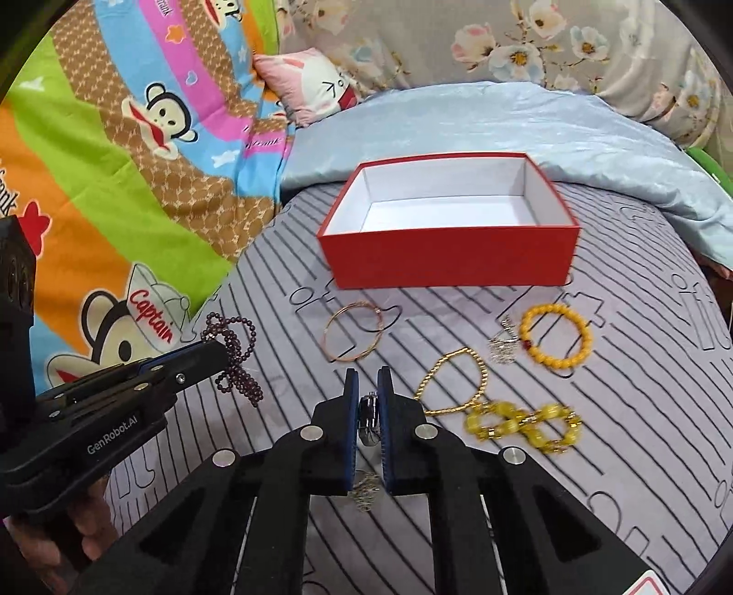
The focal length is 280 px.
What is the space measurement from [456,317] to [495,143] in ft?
1.194

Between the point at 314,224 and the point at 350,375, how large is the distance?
31.8 centimetres

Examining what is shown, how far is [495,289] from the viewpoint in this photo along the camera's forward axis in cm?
23.7

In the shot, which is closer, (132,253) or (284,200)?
(132,253)

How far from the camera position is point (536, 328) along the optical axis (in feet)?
0.665

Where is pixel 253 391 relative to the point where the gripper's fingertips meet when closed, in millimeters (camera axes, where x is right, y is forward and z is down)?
(-76, 40, 18)

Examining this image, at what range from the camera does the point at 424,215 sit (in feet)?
1.122

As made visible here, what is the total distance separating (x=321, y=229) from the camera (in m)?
0.250

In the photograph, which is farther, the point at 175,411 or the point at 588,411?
the point at 175,411

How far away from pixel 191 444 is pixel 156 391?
6.51 inches

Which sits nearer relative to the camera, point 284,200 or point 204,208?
point 204,208

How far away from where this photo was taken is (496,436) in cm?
15.9

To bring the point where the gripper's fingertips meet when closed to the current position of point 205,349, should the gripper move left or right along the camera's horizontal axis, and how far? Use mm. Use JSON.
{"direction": "left", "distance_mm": 91}

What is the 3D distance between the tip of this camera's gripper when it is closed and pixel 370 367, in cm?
9.1

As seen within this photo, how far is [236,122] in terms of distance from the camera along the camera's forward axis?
547mm

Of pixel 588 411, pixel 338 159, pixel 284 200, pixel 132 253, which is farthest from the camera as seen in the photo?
pixel 284 200

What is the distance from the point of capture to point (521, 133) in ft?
1.362

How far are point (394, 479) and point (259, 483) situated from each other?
36mm

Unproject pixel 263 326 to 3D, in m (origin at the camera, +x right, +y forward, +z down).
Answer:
(-0.107, 0.277, 0.019)

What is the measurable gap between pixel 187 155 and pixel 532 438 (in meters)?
0.653

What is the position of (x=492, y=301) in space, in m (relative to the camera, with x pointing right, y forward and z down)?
(0.108, 0.230, -0.006)

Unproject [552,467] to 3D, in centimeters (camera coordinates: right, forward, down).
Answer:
(11.9, 13.3, 10.3)

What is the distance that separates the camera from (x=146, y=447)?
0.203 meters

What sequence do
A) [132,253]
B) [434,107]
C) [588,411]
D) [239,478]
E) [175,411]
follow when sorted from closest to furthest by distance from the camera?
[239,478] → [588,411] → [175,411] → [132,253] → [434,107]

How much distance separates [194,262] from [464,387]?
0.395 m

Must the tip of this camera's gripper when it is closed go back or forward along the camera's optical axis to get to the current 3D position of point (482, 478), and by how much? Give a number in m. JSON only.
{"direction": "back", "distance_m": 0.068}

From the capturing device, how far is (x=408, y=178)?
0.354 meters
